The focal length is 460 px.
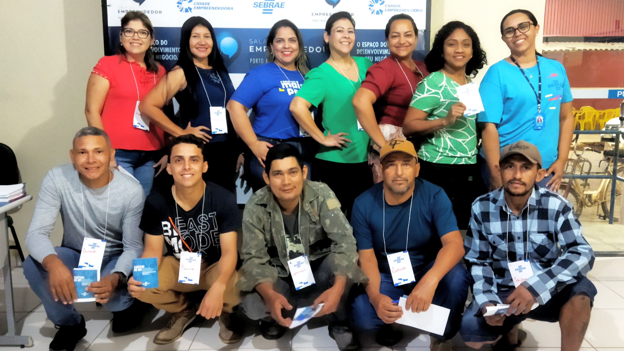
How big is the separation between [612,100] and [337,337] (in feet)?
10.4

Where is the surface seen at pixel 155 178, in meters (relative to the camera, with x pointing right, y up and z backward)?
(-1.02, -0.02, -3.07)

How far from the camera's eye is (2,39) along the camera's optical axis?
139 inches

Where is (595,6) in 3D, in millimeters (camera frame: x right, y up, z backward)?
(2335, 1395, -3642)

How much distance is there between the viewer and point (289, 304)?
215 cm

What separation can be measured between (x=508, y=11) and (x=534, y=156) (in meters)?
1.82

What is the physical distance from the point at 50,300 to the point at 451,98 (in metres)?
2.37

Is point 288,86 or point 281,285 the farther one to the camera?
point 288,86

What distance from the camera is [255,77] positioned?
2.87 m

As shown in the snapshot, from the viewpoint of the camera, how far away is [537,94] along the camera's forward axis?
255cm

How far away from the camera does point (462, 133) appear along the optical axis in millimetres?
2590

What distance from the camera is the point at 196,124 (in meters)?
2.94

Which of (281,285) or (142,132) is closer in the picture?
(281,285)

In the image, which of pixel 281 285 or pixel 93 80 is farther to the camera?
pixel 93 80

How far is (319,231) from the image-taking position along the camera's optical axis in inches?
93.9

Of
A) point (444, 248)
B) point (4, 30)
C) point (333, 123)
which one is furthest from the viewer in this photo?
point (4, 30)

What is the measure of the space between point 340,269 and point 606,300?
1.99 meters

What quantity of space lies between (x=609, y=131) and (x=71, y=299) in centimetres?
416

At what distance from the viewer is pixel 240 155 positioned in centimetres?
322

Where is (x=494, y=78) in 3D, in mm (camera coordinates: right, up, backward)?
(1052, 559, -2582)

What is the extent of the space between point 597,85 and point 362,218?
8.95 ft

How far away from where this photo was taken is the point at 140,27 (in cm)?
285

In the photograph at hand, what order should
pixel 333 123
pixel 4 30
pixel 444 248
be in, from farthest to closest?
pixel 4 30
pixel 333 123
pixel 444 248
